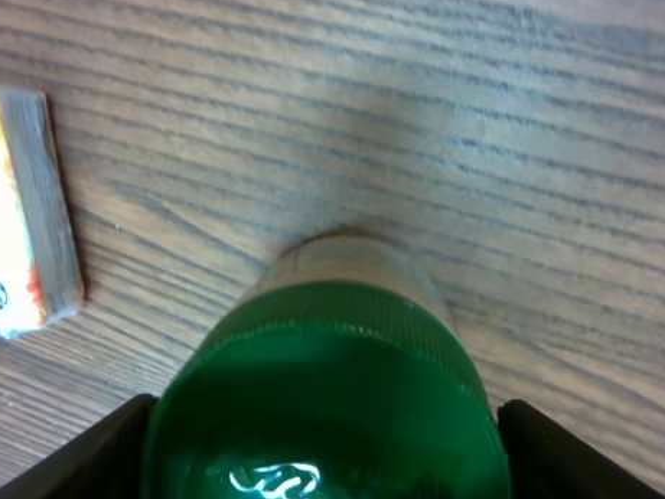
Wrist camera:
Q1. How much distance separates the camera from the spot at pixel <622, 359>?
A1. 155 millimeters

Q2. What's the camera depth reading for the spot at pixel <240, 91>?
A2. 152 millimeters

Q3. distance camera the spot at pixel <646, 107>
A3. 140 millimeters

